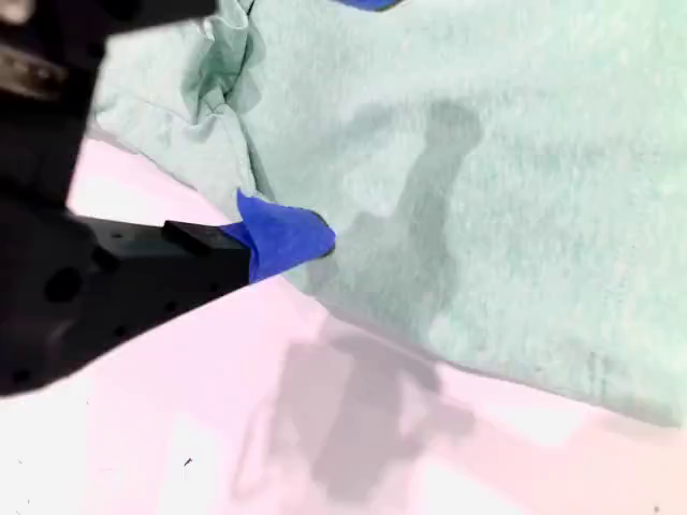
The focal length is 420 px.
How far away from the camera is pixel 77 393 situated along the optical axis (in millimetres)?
210

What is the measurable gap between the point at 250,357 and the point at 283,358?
0.015 meters

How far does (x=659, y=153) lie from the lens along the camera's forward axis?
0.098m

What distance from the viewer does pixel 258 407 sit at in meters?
0.156

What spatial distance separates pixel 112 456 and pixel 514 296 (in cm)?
18.8

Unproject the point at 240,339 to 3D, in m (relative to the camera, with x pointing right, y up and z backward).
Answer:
(-0.041, -0.030, -0.164)

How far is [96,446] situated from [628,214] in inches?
9.07

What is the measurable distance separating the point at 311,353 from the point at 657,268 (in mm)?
105

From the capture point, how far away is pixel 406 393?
0.435 feet

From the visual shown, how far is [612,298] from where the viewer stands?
0.336ft

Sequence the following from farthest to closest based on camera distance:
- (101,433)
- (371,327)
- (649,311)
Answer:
(101,433)
(371,327)
(649,311)

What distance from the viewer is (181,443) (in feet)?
0.560

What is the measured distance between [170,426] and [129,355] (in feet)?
0.138

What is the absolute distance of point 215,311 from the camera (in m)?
0.173

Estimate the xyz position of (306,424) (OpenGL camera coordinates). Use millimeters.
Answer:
(-14, -56, -147)

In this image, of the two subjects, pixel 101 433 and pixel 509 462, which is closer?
pixel 509 462

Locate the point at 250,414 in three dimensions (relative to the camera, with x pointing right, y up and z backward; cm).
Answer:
(-3.6, -5.6, -15.7)

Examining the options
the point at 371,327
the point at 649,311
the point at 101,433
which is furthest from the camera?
the point at 101,433

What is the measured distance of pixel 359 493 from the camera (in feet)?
0.441

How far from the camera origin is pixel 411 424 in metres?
0.130

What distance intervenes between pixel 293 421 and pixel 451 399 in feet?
0.189

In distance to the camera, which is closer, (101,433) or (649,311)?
(649,311)

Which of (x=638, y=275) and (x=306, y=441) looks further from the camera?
(x=306, y=441)
